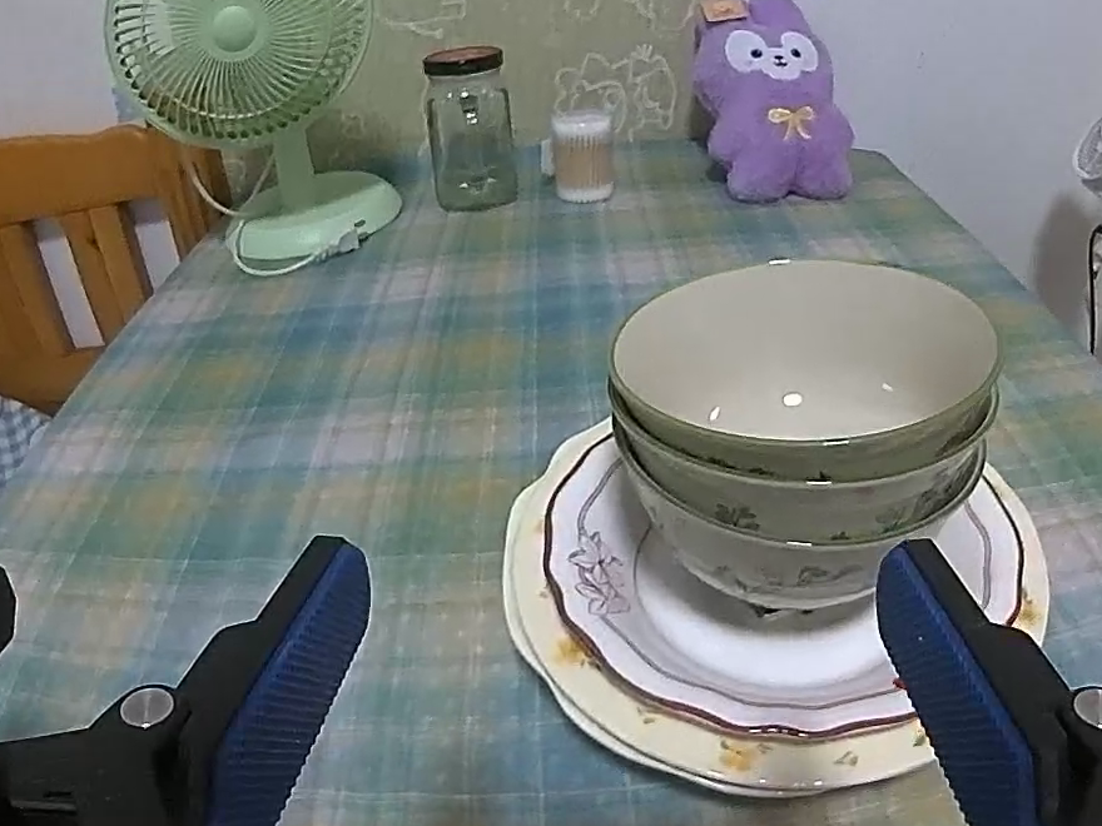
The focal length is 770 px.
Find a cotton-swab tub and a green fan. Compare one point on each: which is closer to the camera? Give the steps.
Cotton-swab tub: at (584, 157), depth ≈ 67.2 cm
Green fan: at (246, 50), depth ≈ 49.3 cm
Depths: 49.3 < 67.2
Answer: green fan
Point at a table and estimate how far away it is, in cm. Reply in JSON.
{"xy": [377, 438], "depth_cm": 40.9}
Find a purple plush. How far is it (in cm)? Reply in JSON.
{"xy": [778, 100], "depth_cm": 66.4}
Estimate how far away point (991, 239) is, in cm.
90.0
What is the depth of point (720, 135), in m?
0.689
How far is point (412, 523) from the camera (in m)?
0.354
